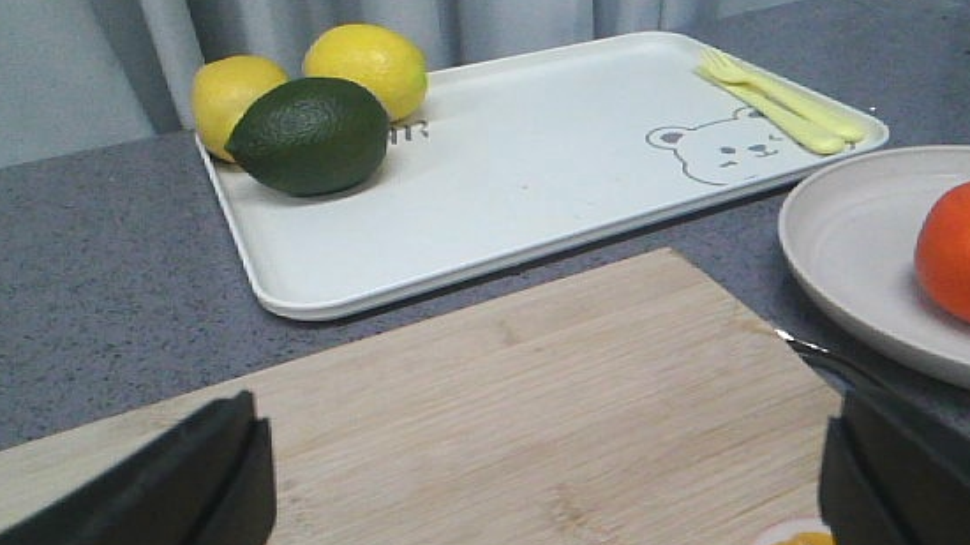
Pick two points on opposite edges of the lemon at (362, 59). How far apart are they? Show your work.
True size: about 7.6 cm
Edge pixels: (319, 37), (425, 92)
Size in pixels = sqrt((425 - 319)^2 + (92 - 37)^2) = 119 px
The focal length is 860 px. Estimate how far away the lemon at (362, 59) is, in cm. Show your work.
Depth = focal length * true size / size in pixels = 860 * 7.6 / 119 = 54.9 cm
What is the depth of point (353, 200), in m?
0.493
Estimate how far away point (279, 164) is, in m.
0.464
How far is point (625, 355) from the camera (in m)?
0.341
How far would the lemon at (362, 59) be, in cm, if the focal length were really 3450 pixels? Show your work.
Depth = focal length * true size / size in pixels = 3450 * 7.6 / 119 = 220.3 cm
